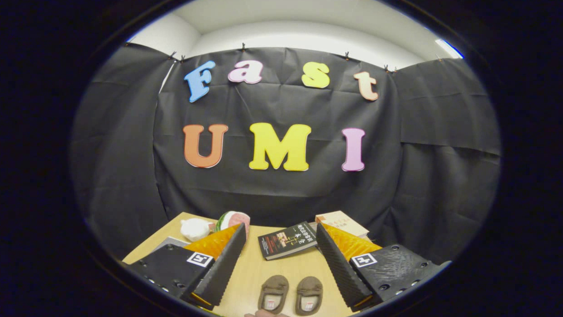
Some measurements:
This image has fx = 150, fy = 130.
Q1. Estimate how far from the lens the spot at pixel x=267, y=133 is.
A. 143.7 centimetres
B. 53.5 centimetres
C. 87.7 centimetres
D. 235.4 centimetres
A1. C

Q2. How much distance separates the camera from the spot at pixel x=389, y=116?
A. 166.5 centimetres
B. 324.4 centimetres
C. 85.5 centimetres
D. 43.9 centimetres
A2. C

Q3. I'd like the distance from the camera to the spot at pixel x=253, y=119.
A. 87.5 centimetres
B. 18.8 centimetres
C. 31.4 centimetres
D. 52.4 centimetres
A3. A

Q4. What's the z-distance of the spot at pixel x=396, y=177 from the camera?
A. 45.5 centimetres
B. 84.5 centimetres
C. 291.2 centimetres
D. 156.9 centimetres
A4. B

